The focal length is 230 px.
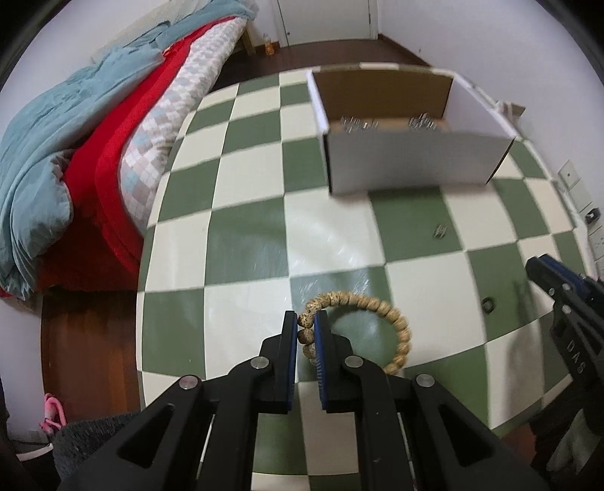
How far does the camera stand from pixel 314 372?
0.465 ft

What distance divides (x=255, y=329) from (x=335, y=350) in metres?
0.089

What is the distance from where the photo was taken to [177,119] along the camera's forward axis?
0.332 meters

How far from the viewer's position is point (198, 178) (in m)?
0.228

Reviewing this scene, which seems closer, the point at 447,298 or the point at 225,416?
the point at 225,416

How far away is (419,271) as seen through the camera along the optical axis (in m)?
0.157

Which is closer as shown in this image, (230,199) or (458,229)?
(458,229)

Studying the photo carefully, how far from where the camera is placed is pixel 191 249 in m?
0.193

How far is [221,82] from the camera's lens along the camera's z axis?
1.214 m

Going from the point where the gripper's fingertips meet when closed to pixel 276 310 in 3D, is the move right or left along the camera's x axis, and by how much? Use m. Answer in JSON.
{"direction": "left", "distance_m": 0.019}

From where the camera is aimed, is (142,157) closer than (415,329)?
No

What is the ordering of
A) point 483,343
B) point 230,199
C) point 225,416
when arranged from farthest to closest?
point 230,199 > point 483,343 > point 225,416

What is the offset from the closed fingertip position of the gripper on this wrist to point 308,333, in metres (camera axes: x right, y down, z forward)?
(0.003, 0.006, -0.011)

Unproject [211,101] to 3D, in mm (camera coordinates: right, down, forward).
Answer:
(-158, -264, 307)

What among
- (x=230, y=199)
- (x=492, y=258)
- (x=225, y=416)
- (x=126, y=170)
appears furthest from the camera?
(x=126, y=170)

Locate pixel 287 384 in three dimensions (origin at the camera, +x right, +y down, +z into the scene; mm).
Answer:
(-5, 42, 68)

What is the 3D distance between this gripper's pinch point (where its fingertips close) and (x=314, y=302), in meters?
0.013

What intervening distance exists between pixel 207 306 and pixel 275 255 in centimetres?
6.9

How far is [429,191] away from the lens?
0.593ft

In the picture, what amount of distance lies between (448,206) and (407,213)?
0.042 m

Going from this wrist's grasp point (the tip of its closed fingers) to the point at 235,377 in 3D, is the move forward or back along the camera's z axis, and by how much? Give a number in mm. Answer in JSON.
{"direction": "back", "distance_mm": 65}

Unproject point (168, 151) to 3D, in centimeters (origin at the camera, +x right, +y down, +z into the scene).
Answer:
(-22.0, -17.1, 30.3)

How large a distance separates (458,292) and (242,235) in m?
0.180

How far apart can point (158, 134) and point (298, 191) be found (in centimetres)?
30.1

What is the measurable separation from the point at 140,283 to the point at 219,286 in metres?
0.097

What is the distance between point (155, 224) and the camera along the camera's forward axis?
0.213m

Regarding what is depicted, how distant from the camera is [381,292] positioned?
0.511 feet
